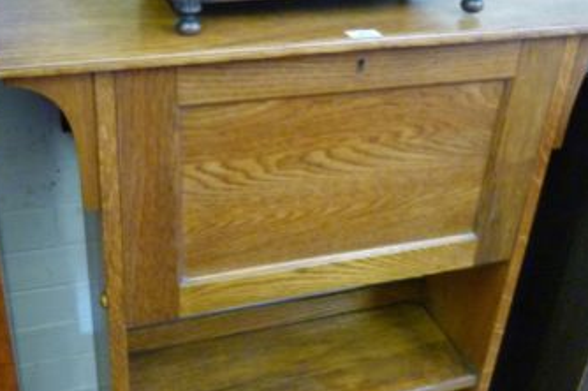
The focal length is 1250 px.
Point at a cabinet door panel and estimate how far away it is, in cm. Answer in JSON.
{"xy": [331, 191], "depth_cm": 217.3}
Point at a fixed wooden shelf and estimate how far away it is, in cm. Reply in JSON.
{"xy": [289, 379], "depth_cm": 253.6}
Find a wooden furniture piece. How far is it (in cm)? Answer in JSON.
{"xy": [571, 335], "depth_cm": 259.1}
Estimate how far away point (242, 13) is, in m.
2.07
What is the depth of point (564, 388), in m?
2.64
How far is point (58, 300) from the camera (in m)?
2.55
